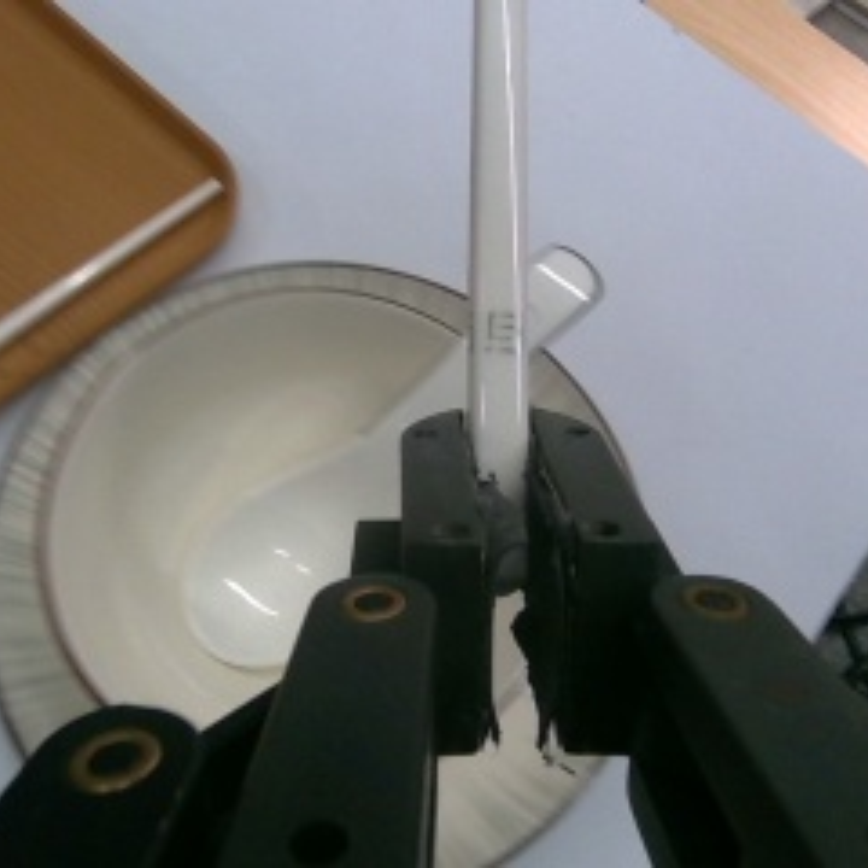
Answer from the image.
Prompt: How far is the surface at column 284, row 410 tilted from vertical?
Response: About 61°

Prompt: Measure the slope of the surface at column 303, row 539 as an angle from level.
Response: About 44°

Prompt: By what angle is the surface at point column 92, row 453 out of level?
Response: About 40°

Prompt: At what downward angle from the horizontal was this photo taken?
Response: About 64°

